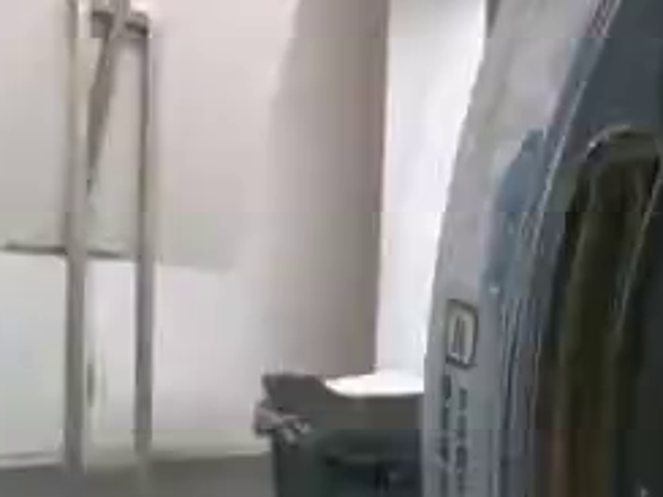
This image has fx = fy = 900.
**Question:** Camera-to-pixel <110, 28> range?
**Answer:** 1.41m

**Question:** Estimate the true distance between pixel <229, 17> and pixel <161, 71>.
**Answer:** 0.14m

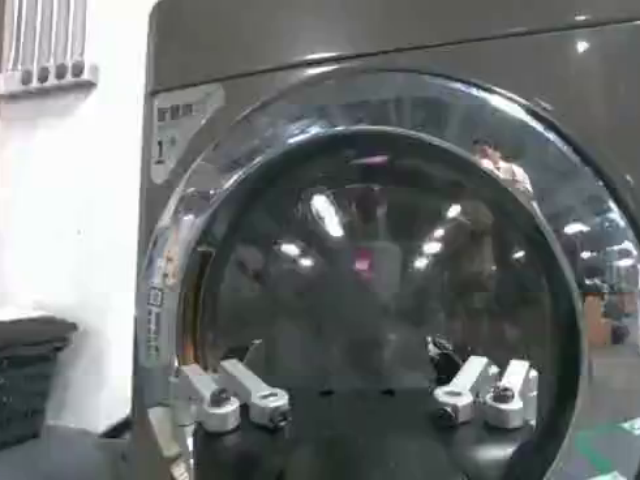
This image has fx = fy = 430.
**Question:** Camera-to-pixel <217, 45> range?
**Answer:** 0.58m

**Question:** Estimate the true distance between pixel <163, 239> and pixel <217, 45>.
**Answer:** 0.27m

